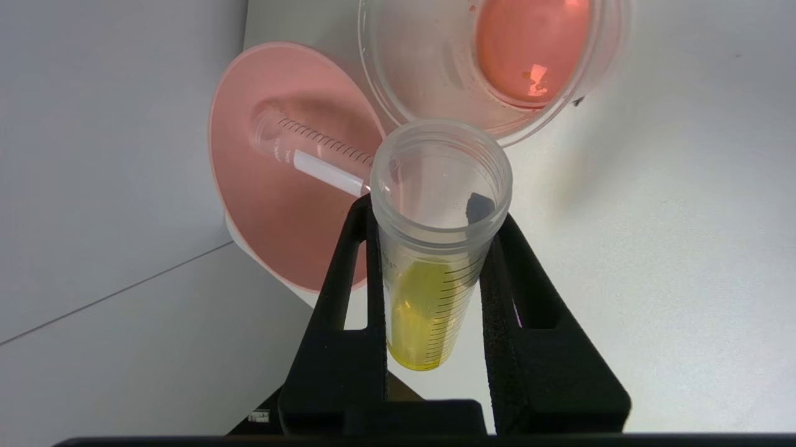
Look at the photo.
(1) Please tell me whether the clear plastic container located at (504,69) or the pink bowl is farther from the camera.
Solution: pink bowl
